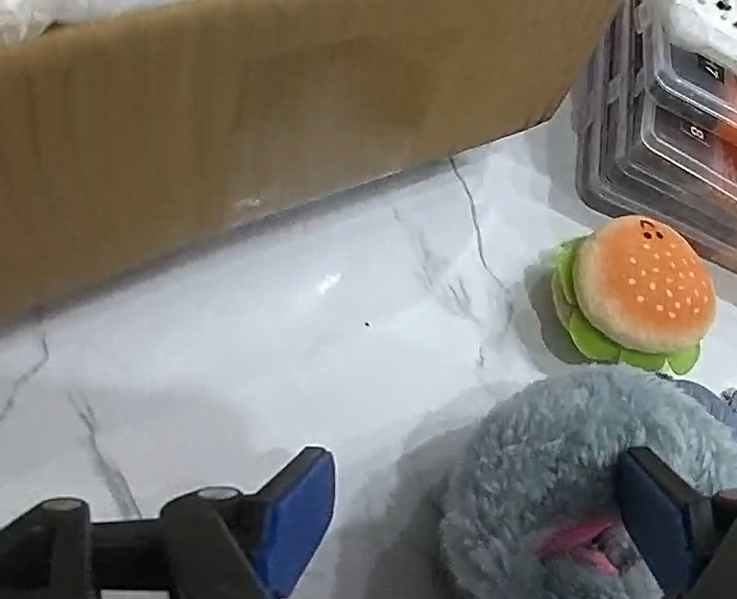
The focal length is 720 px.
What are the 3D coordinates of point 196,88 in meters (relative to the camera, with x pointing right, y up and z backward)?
(-0.036, 0.042, -0.136)

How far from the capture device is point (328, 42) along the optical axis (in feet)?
0.48

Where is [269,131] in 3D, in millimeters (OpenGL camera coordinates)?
(-24, 39, -162)

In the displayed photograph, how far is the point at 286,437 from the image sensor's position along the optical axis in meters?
0.19

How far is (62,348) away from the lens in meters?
0.18

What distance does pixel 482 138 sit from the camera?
0.723ft

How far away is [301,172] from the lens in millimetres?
185

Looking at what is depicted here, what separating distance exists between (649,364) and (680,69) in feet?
0.35

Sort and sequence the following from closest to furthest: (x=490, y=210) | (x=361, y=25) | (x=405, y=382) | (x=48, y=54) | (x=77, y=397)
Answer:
(x=48, y=54) → (x=361, y=25) → (x=77, y=397) → (x=405, y=382) → (x=490, y=210)

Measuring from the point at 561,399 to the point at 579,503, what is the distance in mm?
23

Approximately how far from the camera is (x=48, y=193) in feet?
0.45

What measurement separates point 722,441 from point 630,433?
0.03 m

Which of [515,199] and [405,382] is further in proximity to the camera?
[515,199]

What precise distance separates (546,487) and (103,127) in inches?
4.57

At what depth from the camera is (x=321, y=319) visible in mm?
210

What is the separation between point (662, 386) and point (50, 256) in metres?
0.14

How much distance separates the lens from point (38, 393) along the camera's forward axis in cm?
17.6

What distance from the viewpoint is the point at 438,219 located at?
0.24 meters

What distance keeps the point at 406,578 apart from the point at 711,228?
0.18 m

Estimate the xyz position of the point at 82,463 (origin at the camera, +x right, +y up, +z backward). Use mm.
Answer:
(-76, -42, -172)

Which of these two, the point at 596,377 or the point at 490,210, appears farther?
the point at 490,210

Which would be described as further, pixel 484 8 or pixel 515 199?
pixel 515 199

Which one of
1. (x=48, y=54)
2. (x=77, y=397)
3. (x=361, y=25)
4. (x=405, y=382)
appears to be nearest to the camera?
(x=48, y=54)
